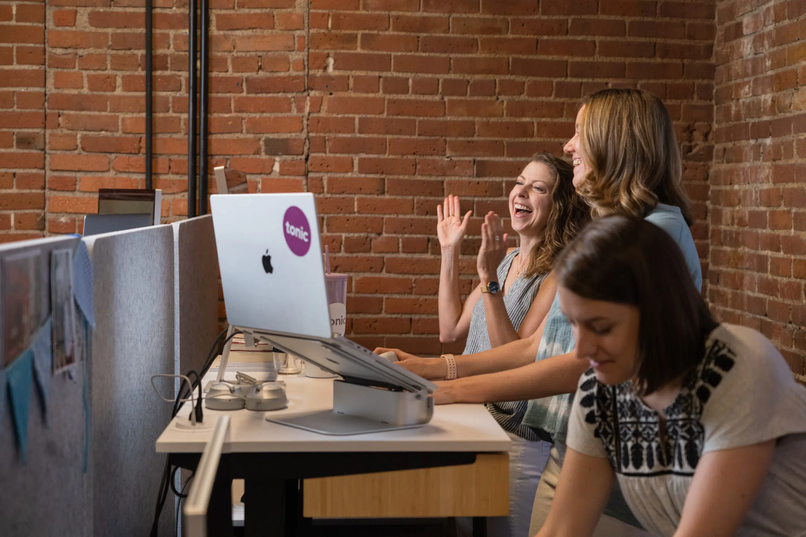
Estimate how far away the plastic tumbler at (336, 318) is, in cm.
211.1
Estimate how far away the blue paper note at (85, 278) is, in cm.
126.2
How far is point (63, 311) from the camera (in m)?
1.178
